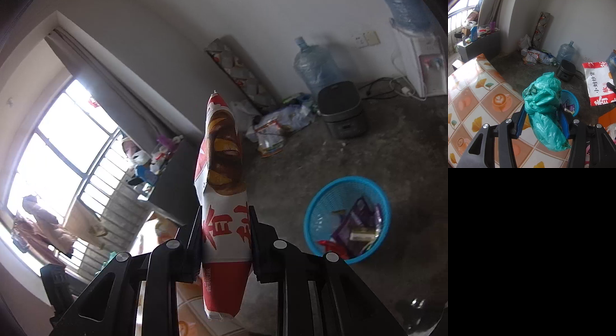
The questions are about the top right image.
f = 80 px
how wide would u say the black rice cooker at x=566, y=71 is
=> roughly 9.1 in
